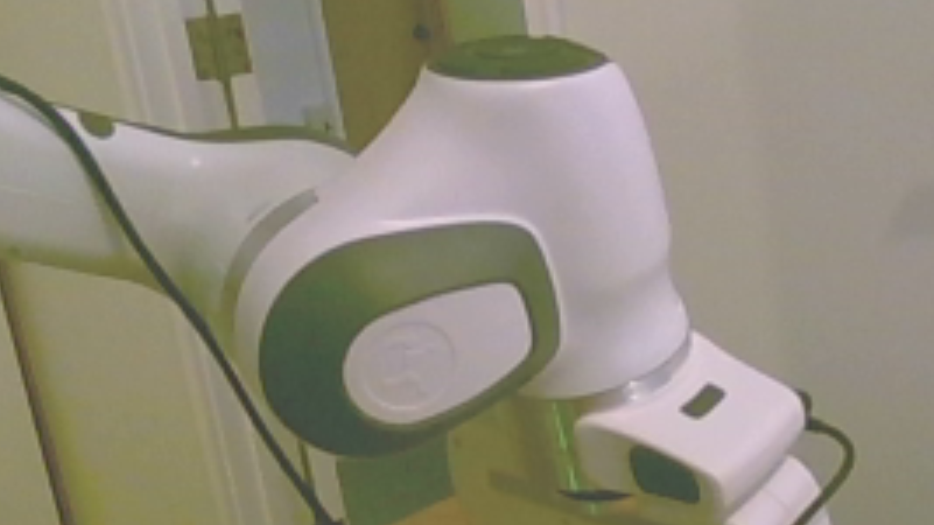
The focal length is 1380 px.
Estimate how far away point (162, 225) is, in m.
0.552
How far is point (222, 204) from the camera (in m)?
0.545
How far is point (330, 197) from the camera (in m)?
0.496
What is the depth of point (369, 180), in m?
0.493
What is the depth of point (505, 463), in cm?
64.2
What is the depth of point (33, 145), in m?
0.509
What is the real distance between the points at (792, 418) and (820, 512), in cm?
4.3
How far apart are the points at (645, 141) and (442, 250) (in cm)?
9.6
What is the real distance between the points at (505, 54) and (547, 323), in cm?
10.1
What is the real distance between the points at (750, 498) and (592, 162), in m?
0.148
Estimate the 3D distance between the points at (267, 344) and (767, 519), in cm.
20.4
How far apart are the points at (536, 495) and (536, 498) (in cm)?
0.2
